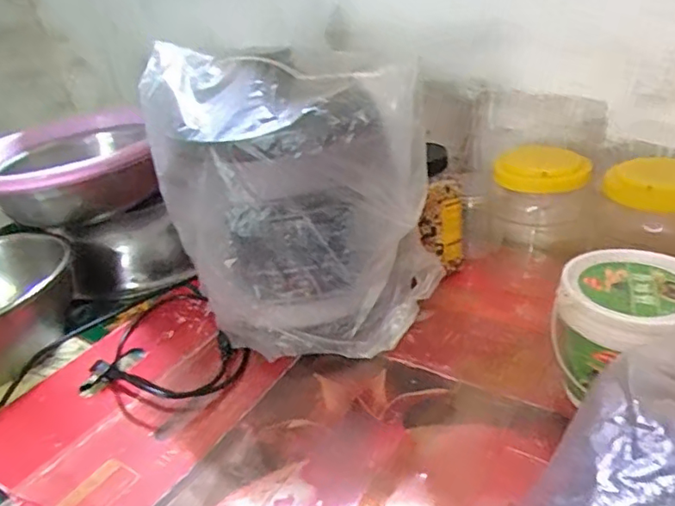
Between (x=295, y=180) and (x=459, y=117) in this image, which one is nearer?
(x=295, y=180)

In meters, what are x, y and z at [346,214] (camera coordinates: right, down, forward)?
(0.009, -0.040, 0.582)

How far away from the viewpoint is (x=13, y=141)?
0.967 metres

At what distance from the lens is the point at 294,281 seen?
60.5cm

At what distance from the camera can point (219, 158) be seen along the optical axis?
0.569 metres

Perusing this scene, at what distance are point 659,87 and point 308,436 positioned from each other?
55.2 centimetres

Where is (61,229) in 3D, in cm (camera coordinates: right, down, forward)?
(-43.6, -3.7, 87.6)

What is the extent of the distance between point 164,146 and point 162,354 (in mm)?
262

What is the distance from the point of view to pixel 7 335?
2.363ft

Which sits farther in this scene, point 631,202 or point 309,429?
point 631,202

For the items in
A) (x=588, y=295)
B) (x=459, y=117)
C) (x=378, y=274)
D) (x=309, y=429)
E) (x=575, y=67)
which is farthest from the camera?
(x=459, y=117)

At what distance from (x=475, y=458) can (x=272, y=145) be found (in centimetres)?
35.1

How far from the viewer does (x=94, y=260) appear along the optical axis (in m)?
0.862

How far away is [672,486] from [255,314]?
1.375 feet

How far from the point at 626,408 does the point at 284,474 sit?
0.319 metres

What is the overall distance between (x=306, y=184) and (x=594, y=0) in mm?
434

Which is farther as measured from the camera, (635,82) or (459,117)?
(459,117)

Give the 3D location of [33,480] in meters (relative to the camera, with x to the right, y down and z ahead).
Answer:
(-0.299, 0.224, 0.545)

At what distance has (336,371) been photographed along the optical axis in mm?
632

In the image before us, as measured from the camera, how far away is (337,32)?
0.937 metres

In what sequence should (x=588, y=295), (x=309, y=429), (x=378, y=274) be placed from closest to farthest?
(x=588, y=295)
(x=309, y=429)
(x=378, y=274)

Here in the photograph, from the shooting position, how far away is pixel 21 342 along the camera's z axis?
2.426 ft

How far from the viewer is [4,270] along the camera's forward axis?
2.842 ft
